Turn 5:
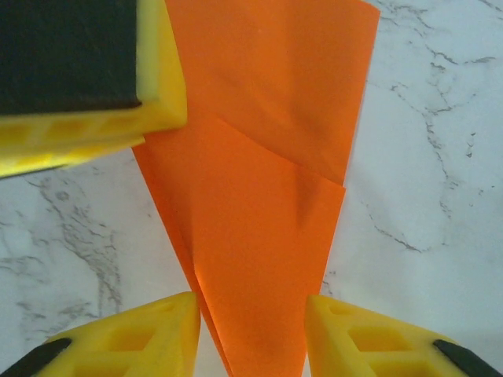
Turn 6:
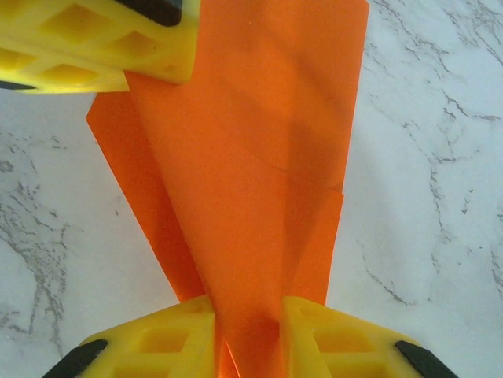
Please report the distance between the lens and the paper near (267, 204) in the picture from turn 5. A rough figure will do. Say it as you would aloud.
Twelve centimetres
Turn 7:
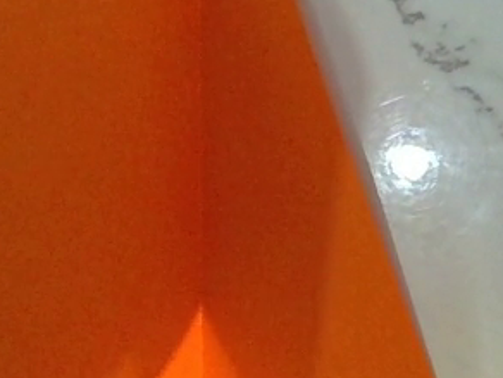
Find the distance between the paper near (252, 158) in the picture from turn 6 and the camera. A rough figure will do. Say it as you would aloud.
Eleven centimetres
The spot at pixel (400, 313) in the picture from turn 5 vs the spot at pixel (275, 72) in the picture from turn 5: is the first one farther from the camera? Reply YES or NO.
NO
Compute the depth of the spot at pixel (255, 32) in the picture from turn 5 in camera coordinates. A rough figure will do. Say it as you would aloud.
Fourteen centimetres
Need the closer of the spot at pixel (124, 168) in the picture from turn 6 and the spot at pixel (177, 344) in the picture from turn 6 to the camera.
The spot at pixel (177, 344) in the picture from turn 6
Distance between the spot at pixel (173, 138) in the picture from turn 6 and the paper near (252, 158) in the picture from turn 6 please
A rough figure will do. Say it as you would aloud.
Three centimetres
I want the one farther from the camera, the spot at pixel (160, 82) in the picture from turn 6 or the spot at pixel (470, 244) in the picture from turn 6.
The spot at pixel (470, 244) in the picture from turn 6
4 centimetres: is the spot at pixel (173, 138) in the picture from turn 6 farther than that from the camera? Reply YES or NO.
YES
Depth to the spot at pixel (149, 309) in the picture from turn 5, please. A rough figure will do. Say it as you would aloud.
Eight centimetres
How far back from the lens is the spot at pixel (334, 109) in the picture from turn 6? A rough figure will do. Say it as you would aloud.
Twelve centimetres
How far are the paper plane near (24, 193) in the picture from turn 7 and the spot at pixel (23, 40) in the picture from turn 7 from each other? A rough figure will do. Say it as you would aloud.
Two centimetres
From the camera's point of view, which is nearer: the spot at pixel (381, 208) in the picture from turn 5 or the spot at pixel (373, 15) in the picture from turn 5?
The spot at pixel (381, 208) in the picture from turn 5
